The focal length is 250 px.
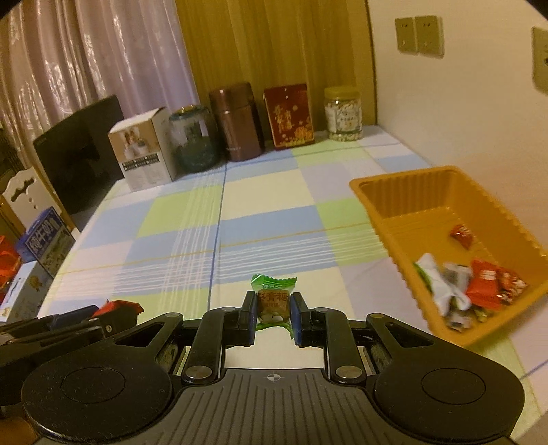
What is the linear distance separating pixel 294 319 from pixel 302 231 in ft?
0.95

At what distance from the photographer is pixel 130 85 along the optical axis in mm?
1172

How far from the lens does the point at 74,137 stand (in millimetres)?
646

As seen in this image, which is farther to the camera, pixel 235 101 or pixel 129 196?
pixel 129 196

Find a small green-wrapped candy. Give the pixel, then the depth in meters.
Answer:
[272, 301], 0.134 meters

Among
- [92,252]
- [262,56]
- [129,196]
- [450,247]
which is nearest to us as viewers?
[450,247]

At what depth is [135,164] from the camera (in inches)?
22.51

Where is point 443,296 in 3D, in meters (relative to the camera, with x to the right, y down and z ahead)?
(0.168, 0.059, 0.207)

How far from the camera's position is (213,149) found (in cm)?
61.2

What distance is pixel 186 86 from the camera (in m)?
1.23

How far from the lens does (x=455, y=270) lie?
0.25m

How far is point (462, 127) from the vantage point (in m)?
0.34

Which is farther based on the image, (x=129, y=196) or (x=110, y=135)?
(x=129, y=196)

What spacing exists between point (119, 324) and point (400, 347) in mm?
171

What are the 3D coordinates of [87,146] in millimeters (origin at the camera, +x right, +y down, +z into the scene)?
(-642, -315, 680)

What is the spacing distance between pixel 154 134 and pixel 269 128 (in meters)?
0.30

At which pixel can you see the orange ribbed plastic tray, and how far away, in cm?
(404, 192), 35.4 cm

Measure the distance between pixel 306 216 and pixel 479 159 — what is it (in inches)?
13.04

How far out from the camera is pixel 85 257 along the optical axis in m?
0.44
